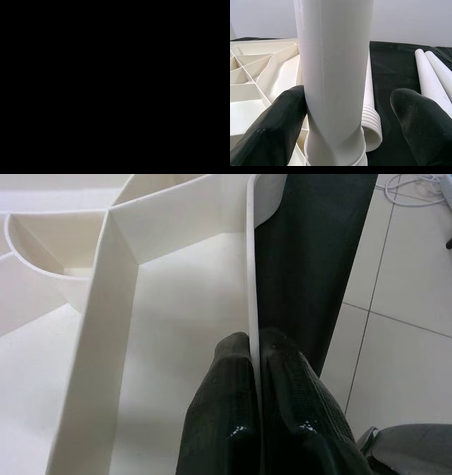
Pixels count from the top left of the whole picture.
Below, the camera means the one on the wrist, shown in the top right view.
What's the range from the camera to the leg at (334,68)? [mm] Leave out the unit. Answer: 63
Is the spot at pixel (390,73) farther from the camera than the spot at pixel (317,161), or is it the other way around? Answer: spot at pixel (390,73)
Which of the spot at pixel (356,64) and the spot at pixel (444,92) is at the front, depth-wise? Answer: spot at pixel (356,64)
Of the spot at pixel (304,32) and the spot at pixel (314,148), which has the smaller depth? Answer: spot at pixel (304,32)
How far back from the lens is the spot at pixel (339,121)? [mm] Leave out the unit. Answer: 75
